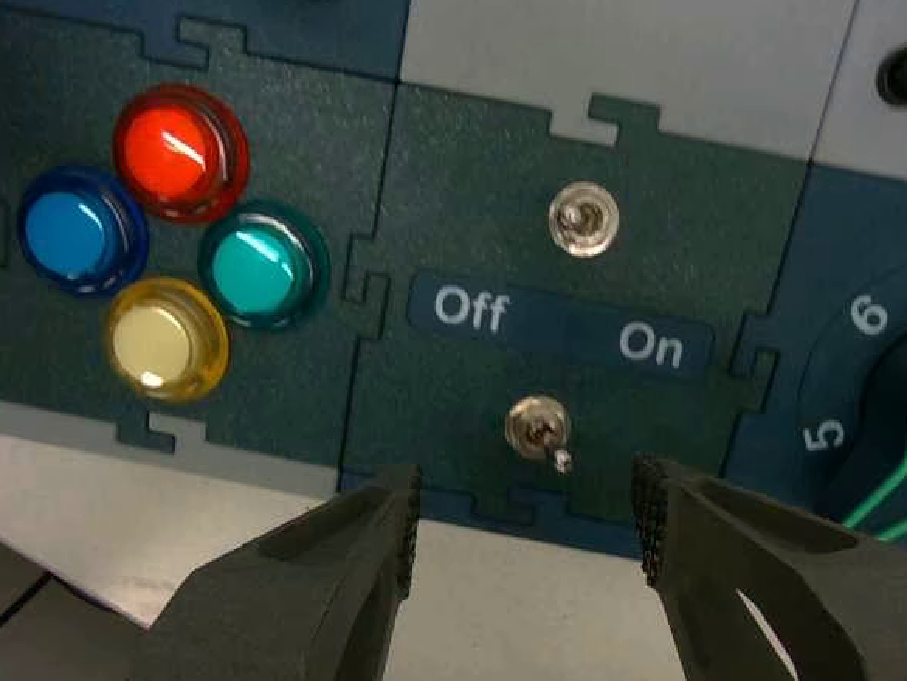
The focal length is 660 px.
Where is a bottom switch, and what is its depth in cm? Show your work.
Pixel: (538, 432)
Edges: (537, 394), (537, 461)
Size in pixels = 461 - 394 = 67 px
Physical size ~ 1.8 cm
Distance from the camera = focal length * physical size / size in pixels = 660 * 1.8 / 67 = 17.7 cm
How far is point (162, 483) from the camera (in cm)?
27.1
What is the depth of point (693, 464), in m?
0.170
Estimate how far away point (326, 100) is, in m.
0.156
